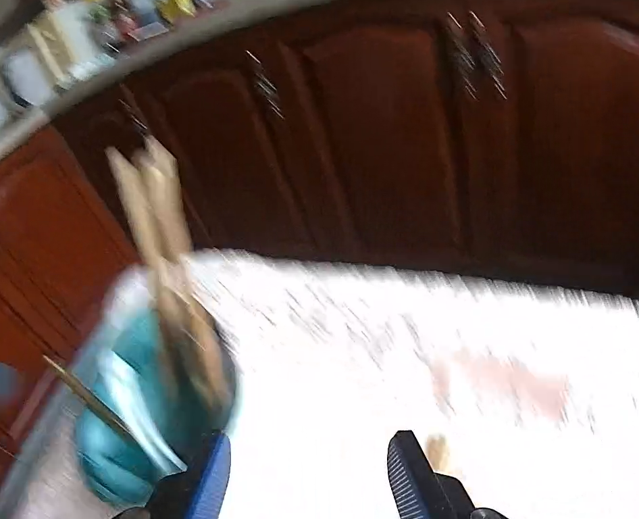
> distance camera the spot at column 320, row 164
36.8 in
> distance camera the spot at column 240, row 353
14.0 in
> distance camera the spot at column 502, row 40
23.2 in
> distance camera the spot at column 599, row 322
9.2 in
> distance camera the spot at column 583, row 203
28.4 in
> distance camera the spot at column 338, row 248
43.5 in
